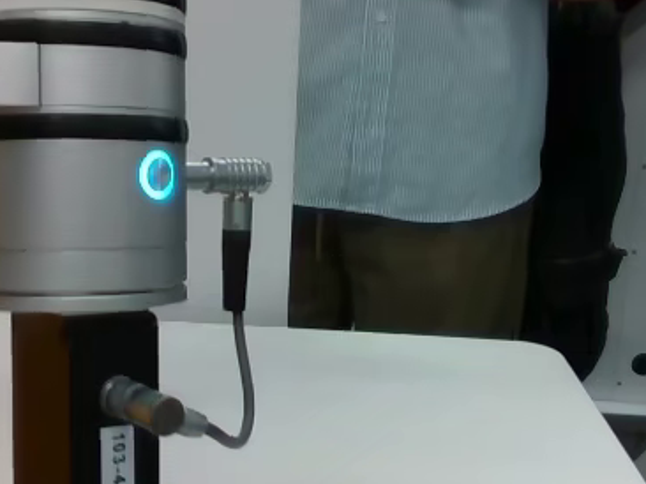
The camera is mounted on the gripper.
Q1. whether pixel (219, 394) is farther from the viewer than the desk near (429, 472)
A1. Yes.

Q2. What depth does the camera see pixel (202, 133) at? Measure in mm. Reply in plain English.
A2. 788 mm from the camera.

Q3. Let me know how far beyond pixel (82, 331) pixel (480, 255) sits along the viewing direction. Measure in mm. Reply in plain English.
A3. I'd say 885 mm.

Q4. Between pixel (450, 15) and pixel (55, 230), which is further from where the shot was taken? Reply in plain English.
A4. That would be pixel (450, 15).

Q5. the depth at pixel (510, 405)? Measure in mm. Reply in plain English.
A5. I'd say 661 mm.

